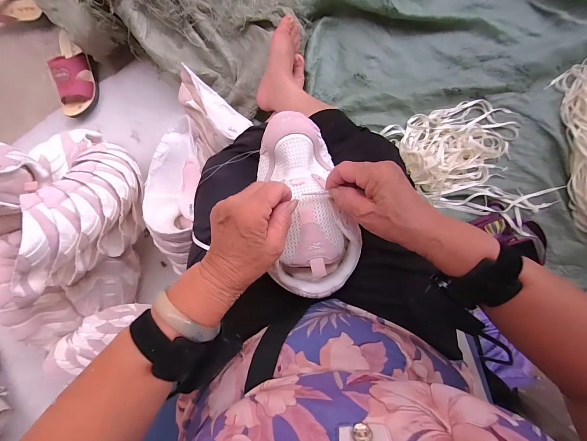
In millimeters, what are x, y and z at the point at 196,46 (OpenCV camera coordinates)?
(-234, -421, 698)

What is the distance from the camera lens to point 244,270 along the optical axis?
10.05 inches

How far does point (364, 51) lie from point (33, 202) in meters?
0.795

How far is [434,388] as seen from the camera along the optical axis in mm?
223

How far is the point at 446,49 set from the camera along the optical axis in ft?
2.417

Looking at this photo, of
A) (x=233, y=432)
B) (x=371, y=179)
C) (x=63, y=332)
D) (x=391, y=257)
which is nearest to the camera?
(x=233, y=432)

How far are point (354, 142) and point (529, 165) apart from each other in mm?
613

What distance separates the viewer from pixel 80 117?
2.494ft

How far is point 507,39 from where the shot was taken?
692 mm

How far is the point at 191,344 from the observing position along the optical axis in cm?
25.1

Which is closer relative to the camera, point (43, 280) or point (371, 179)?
point (371, 179)

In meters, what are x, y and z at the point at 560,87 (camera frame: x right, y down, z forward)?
(0.663, -0.330, 0.718)

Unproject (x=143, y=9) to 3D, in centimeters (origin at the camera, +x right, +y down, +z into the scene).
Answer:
(-32.5, -45.8, 62.7)

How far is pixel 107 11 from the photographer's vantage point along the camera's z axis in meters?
0.624

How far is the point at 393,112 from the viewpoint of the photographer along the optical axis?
0.741m

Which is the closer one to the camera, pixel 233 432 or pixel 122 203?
pixel 233 432

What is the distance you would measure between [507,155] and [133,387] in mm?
875

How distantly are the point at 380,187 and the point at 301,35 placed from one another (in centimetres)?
60.5

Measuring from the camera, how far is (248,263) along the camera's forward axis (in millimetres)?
254

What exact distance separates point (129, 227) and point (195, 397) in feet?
1.396

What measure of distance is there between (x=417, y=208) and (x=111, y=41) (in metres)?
0.820

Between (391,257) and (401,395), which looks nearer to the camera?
(401,395)

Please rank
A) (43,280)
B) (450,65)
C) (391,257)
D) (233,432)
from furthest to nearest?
(450,65) > (43,280) > (391,257) > (233,432)
